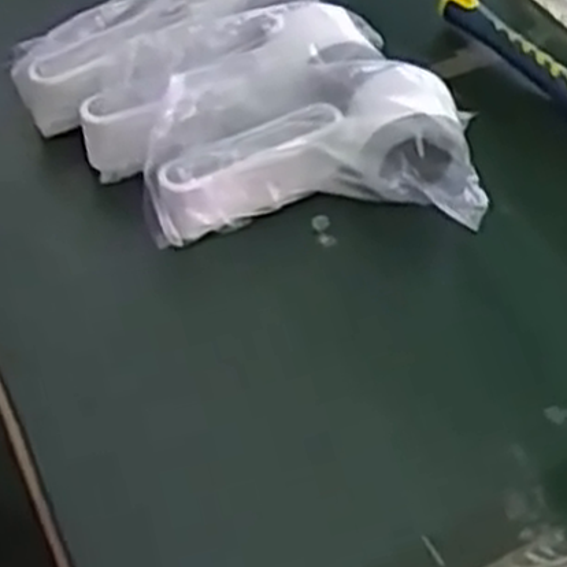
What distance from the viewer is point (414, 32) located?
0.709 metres

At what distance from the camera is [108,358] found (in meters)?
0.570

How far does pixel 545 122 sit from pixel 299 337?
0.202 m

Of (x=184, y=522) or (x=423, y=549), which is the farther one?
(x=184, y=522)

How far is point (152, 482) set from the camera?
1.772 feet

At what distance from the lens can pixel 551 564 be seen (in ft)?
1.518

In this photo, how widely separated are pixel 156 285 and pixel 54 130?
4.11 inches

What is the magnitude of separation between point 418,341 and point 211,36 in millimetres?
192

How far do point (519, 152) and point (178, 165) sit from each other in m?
0.203

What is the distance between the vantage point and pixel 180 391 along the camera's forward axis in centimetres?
55.9

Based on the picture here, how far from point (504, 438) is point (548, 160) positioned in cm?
17.8

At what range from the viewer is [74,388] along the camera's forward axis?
56.6 centimetres

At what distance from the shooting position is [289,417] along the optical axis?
0.541 metres

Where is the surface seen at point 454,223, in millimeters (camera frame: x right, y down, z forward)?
(91, -31, 570)

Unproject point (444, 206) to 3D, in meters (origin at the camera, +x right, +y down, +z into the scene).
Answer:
(0.083, -0.040, 0.551)

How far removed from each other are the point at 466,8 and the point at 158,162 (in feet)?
0.811

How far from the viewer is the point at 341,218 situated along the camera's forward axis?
0.581 metres

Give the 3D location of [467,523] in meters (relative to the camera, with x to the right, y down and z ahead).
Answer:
(0.081, 0.105, 0.479)

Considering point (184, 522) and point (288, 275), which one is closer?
point (184, 522)

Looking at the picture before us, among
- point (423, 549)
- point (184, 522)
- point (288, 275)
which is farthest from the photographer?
point (288, 275)

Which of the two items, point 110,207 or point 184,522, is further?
point 110,207

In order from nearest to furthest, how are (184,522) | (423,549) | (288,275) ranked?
(423,549) < (184,522) < (288,275)

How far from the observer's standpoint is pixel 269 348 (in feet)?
1.839
